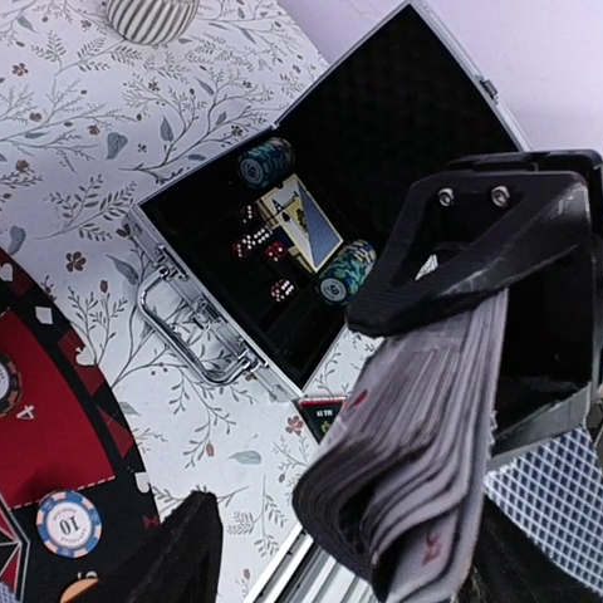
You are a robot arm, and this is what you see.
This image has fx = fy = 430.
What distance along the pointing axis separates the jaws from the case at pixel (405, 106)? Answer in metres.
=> 0.34
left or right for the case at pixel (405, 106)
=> right
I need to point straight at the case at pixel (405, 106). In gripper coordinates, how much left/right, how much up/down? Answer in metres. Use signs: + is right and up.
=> (0.06, 0.09)
